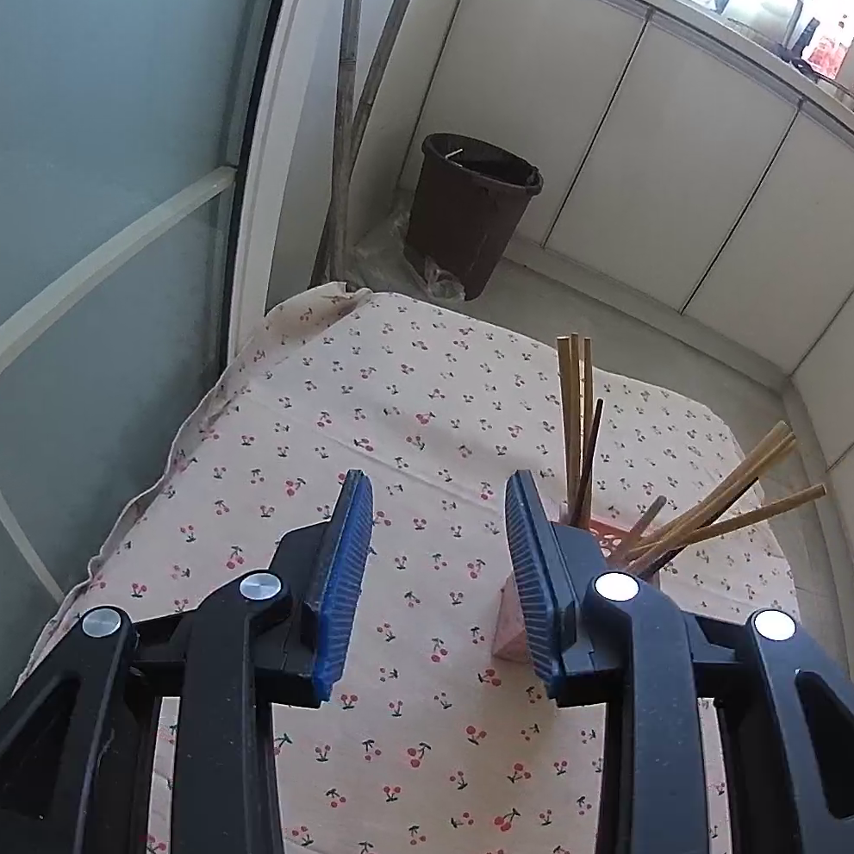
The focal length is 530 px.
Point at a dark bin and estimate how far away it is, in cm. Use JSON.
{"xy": [473, 192], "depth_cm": 97.0}
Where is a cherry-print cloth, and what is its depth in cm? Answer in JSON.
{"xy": [444, 788], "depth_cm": 24.8}
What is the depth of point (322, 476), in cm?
40.5
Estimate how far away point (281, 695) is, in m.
0.066
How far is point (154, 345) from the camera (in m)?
0.342
